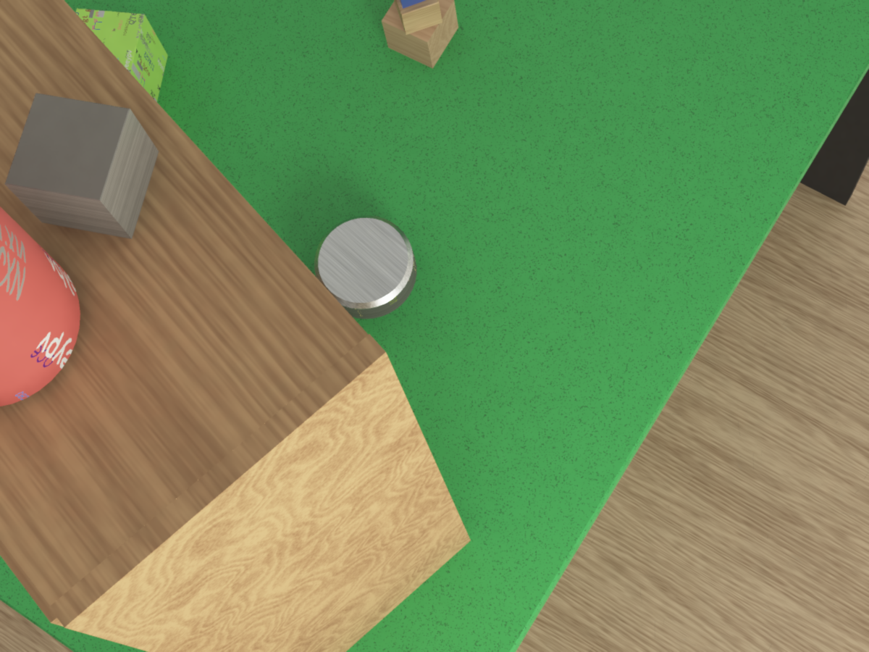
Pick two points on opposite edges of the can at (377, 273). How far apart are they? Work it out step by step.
Actual size ~ 8.8 cm
Opposite edges: (334, 226), (403, 302)
Size in the image = sqrt((403 - 334)**2 + (302 - 226)**2) = 103 px
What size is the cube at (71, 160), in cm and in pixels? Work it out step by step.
Actual size ~ 6.2 cm
Opposite edges: (18, 144), (147, 184)
Size in the image = sqrt((147 - 18)**2 + (184 - 144)**2) = 135 px
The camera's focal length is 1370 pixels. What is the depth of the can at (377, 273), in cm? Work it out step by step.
Distance = focal length * actual size / size in the image = 1370 * 8.8 / 103 = 117.0 cm
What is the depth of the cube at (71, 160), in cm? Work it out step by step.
Distance = focal length * actual size / size in the image = 1370 * 6.2 / 135 = 62.9 cm
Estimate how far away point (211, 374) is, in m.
0.62
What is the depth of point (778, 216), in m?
1.20
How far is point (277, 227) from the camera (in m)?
1.22
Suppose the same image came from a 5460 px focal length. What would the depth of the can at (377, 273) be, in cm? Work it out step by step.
Distance = focal length * actual size / size in the image = 5460 * 8.8 / 103 = 466.5 cm
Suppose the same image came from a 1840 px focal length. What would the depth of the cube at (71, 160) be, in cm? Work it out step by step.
Distance = focal length * actual size / size in the image = 1840 * 6.2 / 135 = 84.5 cm
